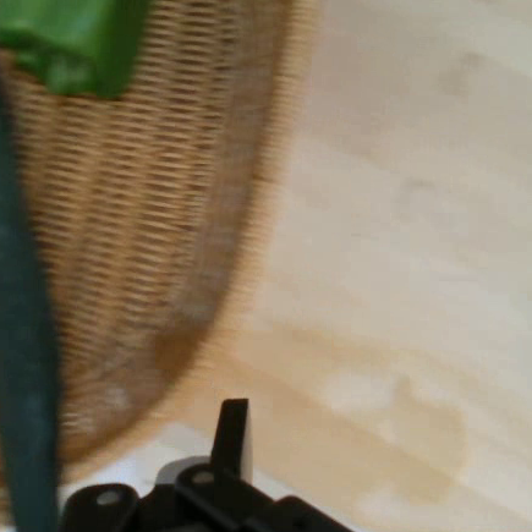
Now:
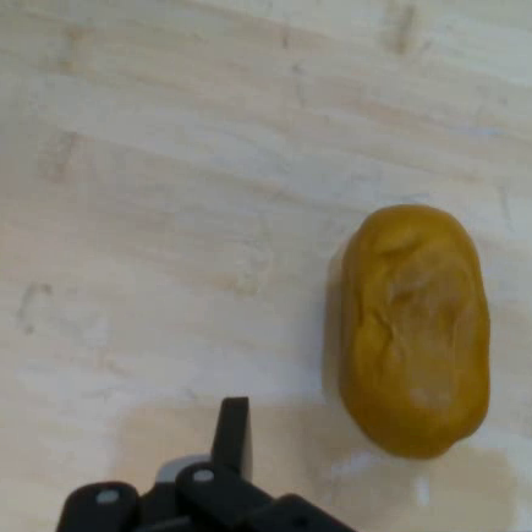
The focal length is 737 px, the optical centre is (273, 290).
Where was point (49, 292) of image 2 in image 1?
[429, 189]
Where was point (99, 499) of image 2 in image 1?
on the gripper
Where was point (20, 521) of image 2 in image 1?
[377, 365]
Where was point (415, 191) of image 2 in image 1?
out of view
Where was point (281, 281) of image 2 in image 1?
out of view
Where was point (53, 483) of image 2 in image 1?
[408, 342]
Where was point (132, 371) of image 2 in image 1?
[488, 266]
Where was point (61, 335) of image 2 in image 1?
[433, 226]
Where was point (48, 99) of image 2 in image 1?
[454, 23]
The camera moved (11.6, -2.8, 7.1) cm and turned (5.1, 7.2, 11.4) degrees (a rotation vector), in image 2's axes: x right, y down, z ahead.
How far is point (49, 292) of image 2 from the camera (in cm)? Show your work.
In image 1: (429, 189)
Lens distortion: small
With the camera's turn undone = (429, 189) rotated by (-5.1, -7.2, -11.4) degrees = (318, 237)
Shift in x = 318 - 49 = 269 px
Pixels from centre = 318 - 273 = 45 px
Depth = (focal length × move right - pixels from centre × move ahead) / shift = (737 × 11.6 - 45 × 7.1) / 269 = (8549.2 - 319.5) / 269 = 8229.7 / 269 = 30.6 cm
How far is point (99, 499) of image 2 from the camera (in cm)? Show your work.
In image 1: it moves with the camera, so can't triangulate
Depth ≈ 12.1 cm
